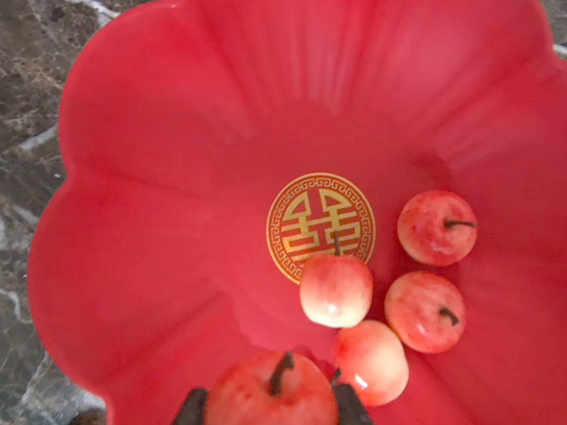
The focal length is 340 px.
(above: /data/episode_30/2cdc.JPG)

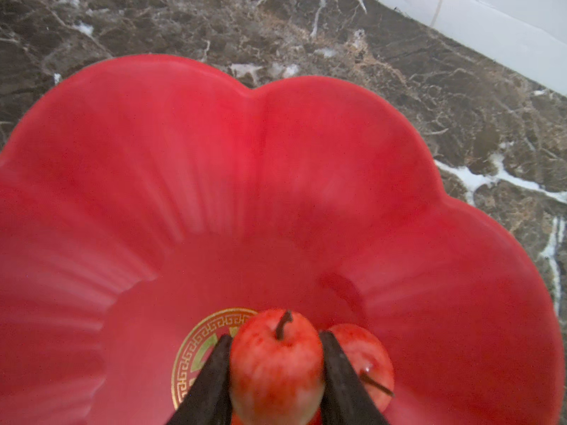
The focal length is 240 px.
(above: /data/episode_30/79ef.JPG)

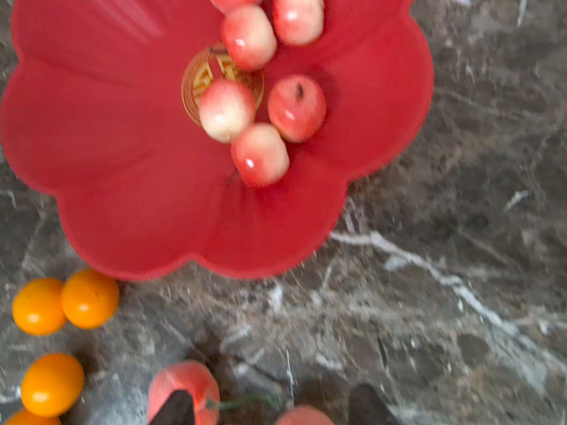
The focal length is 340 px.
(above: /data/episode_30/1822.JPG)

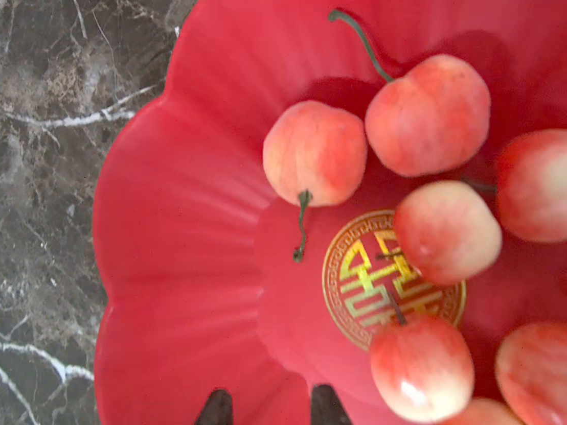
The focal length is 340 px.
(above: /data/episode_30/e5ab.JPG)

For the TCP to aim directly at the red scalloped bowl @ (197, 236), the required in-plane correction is 3.8 centimeters left and 0.1 centimeters up.
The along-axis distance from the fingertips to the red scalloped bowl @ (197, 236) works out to 8.5 centimeters.
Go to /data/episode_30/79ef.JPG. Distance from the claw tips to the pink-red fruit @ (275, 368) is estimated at 2.2 centimeters.
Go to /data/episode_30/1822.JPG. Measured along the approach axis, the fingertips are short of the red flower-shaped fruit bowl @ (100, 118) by 17.5 centimeters.
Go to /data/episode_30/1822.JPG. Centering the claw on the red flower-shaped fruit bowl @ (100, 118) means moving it 12.0 centimeters left and 3.5 centimeters up.
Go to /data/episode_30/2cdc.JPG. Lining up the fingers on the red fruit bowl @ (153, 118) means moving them 5.9 centimeters left and 5.0 centimeters up.
